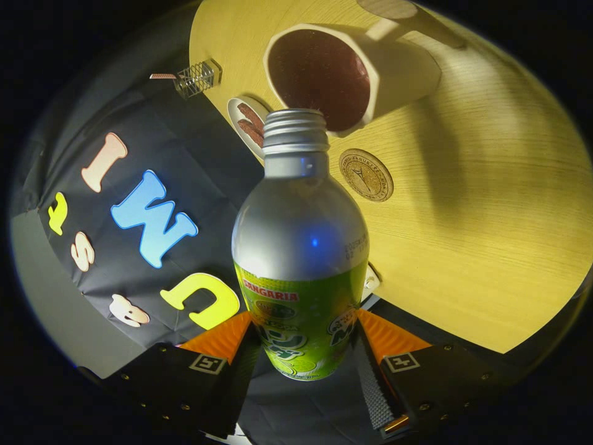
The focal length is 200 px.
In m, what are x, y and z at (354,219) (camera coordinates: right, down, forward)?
(0.024, -0.002, 0.083)

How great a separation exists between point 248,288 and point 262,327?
0.105 feet

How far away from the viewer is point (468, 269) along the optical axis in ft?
0.662

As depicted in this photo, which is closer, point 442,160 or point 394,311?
point 442,160

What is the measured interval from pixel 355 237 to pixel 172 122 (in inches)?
32.46

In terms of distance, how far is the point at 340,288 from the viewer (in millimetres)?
81

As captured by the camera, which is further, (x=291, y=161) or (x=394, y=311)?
(x=394, y=311)

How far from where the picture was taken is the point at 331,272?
76 millimetres

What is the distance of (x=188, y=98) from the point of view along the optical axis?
1.819ft

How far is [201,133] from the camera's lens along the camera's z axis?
613mm

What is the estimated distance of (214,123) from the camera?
0.617 meters

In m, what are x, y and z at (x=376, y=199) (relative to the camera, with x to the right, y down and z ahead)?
(0.123, -0.041, 0.293)

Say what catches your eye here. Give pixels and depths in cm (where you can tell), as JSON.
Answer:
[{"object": "stamped emblem", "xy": [365, 175], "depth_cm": 27.3}, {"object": "green printed label", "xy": [302, 306], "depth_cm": 8.0}, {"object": "pale wooden table", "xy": [492, 235]}, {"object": "small wire basket", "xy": [196, 78]}]

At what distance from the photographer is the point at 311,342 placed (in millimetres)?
91

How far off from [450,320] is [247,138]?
0.728 meters

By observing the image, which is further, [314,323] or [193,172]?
[193,172]

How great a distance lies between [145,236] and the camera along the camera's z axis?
632mm

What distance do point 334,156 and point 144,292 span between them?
0.950m
